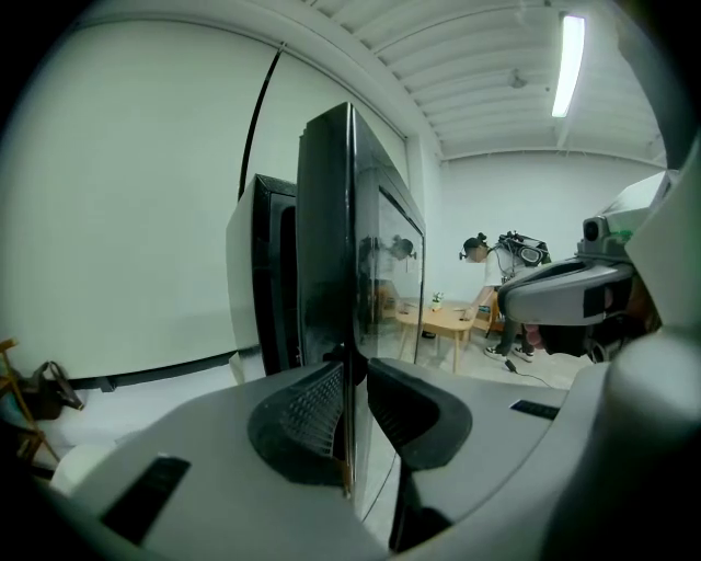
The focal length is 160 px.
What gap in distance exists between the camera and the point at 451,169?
7.303 ft

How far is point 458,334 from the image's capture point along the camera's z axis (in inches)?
44.65

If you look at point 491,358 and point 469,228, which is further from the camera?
point 469,228

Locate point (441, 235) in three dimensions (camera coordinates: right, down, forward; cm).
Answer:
(137.1, -68.7, 229.6)

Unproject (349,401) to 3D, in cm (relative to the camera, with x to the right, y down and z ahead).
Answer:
(-0.1, 8.4, 9.9)

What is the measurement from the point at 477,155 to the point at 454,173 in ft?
1.661

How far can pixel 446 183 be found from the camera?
2.319 m

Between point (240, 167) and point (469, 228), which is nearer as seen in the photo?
point (240, 167)

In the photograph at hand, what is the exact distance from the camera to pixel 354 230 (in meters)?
0.099

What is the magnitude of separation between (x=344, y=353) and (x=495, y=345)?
235.4 centimetres

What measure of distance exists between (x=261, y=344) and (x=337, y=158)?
20.0cm

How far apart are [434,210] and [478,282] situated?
130.9cm

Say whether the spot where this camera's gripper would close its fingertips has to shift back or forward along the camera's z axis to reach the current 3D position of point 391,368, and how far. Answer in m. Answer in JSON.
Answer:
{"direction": "back", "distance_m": 0.024}

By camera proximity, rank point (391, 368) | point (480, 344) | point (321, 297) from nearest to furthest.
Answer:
point (391, 368), point (321, 297), point (480, 344)

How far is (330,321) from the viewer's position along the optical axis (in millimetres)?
105

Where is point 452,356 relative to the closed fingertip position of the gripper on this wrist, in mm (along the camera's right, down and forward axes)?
(1070, 766, 1406)

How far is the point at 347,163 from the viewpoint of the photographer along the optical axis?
94 mm

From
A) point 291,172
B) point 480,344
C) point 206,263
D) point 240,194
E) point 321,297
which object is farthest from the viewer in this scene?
point 480,344

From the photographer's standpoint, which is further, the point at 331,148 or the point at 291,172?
the point at 291,172

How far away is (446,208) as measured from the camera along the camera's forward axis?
238.4 cm

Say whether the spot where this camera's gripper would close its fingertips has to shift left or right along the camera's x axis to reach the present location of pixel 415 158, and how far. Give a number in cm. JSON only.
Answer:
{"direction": "right", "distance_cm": 78.7}

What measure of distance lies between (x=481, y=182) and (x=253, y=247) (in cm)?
320.4

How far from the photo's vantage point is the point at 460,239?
7.610 feet

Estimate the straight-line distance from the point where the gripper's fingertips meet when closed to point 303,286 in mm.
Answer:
64

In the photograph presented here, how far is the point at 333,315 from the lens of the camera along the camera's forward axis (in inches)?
4.09

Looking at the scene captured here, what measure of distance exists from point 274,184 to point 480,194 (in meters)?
3.074

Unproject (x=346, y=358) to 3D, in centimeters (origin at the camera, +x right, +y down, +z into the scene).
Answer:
(-0.3, 5.0, 9.9)
